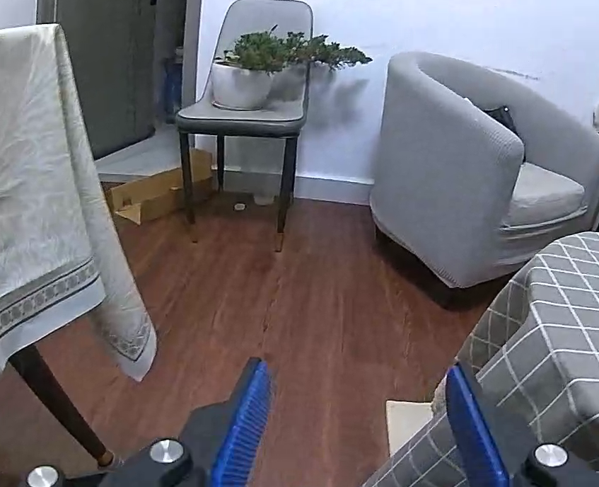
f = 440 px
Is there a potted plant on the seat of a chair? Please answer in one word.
Yes

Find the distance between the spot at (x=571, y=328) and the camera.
Around 0.30 m

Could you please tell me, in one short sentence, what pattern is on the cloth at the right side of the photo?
It has a grid of pale lines on a grey background.

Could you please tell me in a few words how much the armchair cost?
I can't tell from the photo.

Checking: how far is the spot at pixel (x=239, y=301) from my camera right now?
Around 1.18 m

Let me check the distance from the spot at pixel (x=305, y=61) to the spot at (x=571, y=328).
Around 1.32 m

